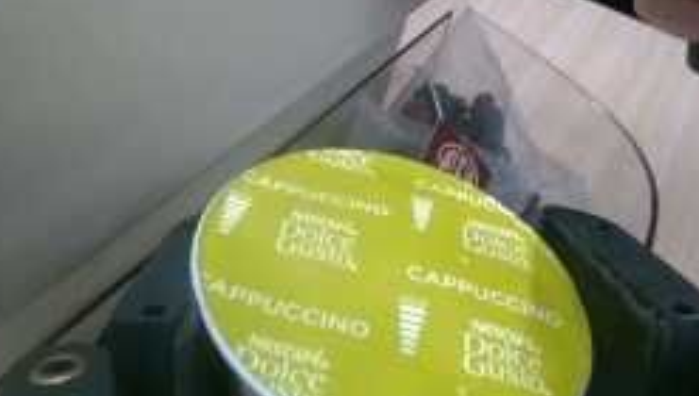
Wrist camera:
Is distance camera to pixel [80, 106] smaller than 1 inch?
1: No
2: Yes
1: No
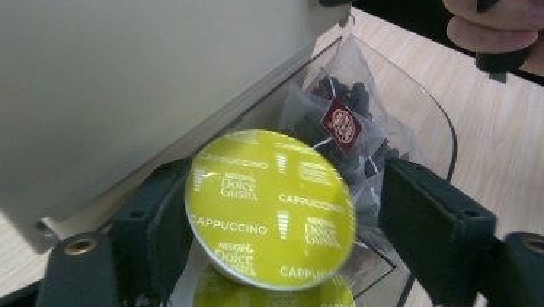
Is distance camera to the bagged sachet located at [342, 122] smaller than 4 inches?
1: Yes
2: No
2: No
